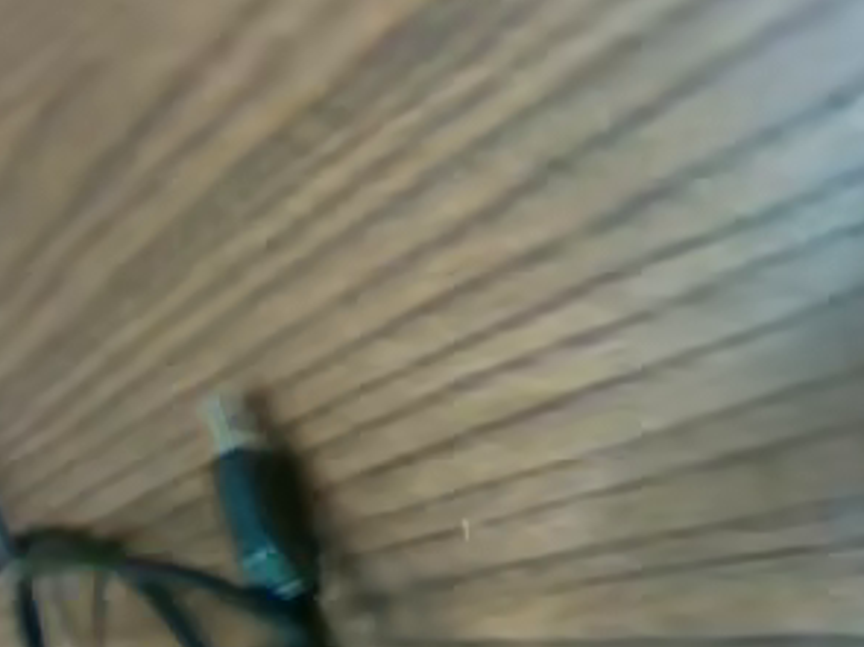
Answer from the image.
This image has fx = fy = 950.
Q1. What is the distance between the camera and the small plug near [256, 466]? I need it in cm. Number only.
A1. 17.8

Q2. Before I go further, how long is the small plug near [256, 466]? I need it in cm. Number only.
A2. 4.0

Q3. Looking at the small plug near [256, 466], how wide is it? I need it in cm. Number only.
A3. 1.6

